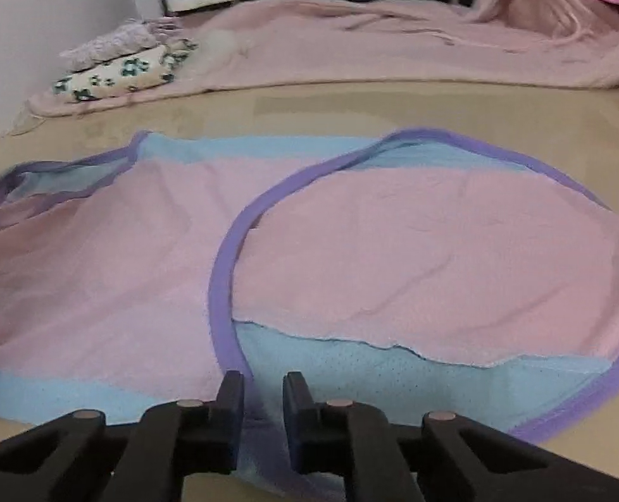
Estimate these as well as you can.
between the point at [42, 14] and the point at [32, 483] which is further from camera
point at [42, 14]
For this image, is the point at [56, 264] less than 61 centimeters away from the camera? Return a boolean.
True
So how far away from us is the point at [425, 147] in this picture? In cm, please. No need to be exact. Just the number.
33
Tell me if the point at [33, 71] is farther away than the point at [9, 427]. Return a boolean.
True
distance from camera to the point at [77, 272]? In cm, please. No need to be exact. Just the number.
26
